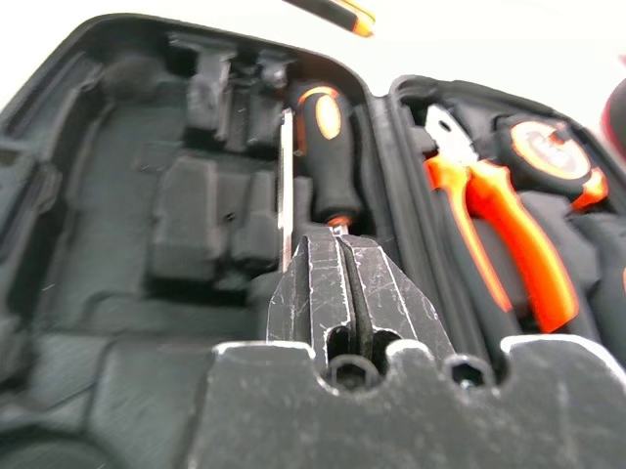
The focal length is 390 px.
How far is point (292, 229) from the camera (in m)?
0.140
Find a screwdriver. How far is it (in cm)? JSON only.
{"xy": [323, 109], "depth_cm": 18.4}
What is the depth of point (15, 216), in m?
0.111
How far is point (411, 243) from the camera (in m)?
0.144
